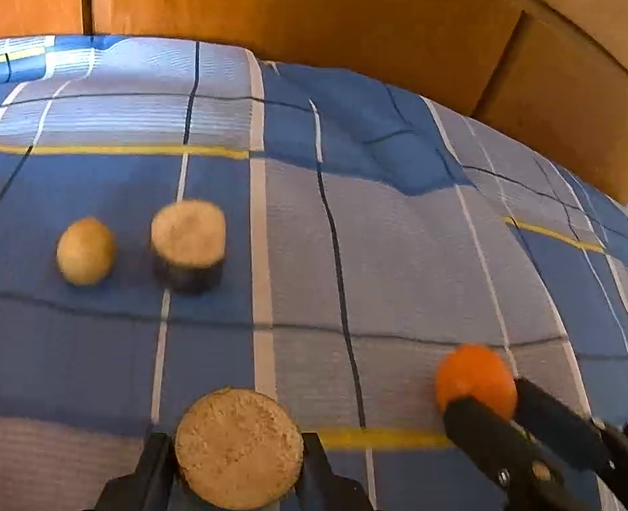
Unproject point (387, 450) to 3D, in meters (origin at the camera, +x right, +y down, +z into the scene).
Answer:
(0.031, 0.072, 0.142)

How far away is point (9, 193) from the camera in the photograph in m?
0.165

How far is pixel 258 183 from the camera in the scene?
217 millimetres

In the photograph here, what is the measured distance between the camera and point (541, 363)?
0.627ft

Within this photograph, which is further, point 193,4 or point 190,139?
point 193,4

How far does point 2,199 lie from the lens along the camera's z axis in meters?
0.161

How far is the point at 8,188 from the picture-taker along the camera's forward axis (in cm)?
16.7

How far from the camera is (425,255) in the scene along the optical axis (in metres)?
0.222

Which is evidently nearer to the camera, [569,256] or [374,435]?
[374,435]

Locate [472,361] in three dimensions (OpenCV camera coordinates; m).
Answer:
(0.064, 0.038, 0.149)

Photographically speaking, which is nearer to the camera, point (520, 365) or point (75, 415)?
point (75, 415)

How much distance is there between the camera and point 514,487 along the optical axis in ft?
0.322

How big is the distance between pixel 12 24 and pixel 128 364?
336mm

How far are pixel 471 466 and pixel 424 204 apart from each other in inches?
6.22

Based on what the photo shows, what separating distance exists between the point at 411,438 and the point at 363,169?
0.164 m

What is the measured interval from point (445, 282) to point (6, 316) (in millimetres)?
210

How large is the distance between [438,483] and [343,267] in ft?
0.352

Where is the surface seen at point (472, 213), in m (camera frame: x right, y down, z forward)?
(0.101, -0.030, 0.244)

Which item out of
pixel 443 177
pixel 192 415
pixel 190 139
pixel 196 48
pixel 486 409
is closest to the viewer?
pixel 192 415

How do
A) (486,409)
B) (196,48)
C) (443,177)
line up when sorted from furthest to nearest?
1. (196,48)
2. (443,177)
3. (486,409)

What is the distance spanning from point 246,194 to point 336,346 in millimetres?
92

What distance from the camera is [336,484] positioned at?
0.273 feet

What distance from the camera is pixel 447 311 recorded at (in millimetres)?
201
